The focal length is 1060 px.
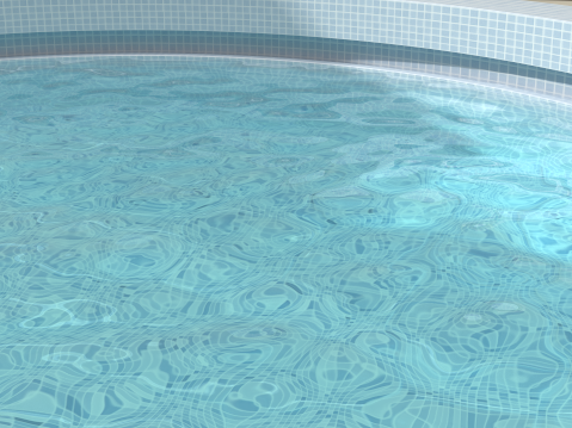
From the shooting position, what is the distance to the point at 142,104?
435cm

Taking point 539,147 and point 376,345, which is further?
point 539,147

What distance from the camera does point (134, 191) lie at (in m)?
3.27

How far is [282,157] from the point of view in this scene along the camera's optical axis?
361cm

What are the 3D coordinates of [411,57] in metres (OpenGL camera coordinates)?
(0.59, 0.73, -4.96)

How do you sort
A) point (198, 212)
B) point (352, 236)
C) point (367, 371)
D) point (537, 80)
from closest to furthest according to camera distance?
point (367, 371)
point (352, 236)
point (198, 212)
point (537, 80)

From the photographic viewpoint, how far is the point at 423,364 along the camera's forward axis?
218cm

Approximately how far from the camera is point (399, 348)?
7.39 feet

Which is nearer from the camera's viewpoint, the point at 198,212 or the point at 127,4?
the point at 198,212

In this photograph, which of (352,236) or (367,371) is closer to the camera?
(367,371)

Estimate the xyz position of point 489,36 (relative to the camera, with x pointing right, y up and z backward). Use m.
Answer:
(0.87, 0.77, -4.54)

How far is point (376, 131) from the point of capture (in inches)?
155

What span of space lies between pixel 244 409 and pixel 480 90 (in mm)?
2870

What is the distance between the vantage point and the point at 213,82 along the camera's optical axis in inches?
186

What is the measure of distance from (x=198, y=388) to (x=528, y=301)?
33.3 inches

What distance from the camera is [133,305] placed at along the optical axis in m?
2.47

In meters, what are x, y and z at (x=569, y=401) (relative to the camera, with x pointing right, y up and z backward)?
(0.54, -0.36, -2.04)

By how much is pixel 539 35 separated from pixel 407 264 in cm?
200

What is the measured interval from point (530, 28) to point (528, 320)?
2.28m

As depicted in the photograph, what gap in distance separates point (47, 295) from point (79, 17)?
2979 millimetres

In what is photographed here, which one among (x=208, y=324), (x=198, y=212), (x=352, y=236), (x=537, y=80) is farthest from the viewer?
(x=537, y=80)

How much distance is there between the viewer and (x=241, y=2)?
16.9 ft

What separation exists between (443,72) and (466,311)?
2.62m
